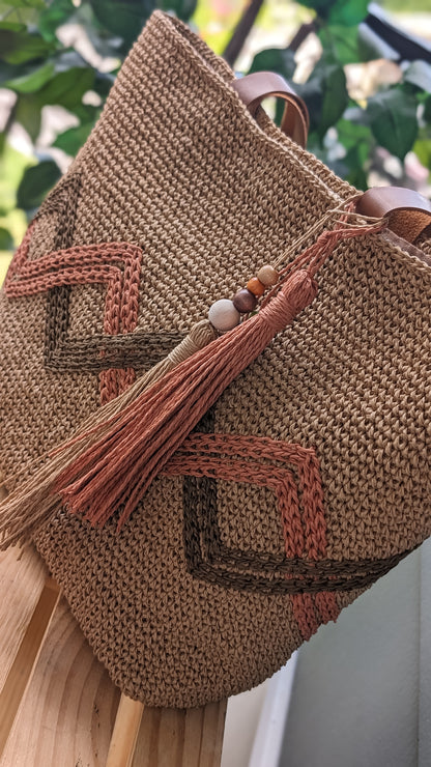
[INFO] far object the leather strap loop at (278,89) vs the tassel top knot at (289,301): the leather strap loop
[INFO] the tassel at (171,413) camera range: 53 centimetres
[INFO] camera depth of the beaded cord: 54 centimetres
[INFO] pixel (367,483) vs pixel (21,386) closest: pixel (367,483)
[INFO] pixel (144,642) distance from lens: 56 centimetres
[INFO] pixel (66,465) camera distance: 55 centimetres
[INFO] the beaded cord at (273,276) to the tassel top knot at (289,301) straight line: 2 centimetres
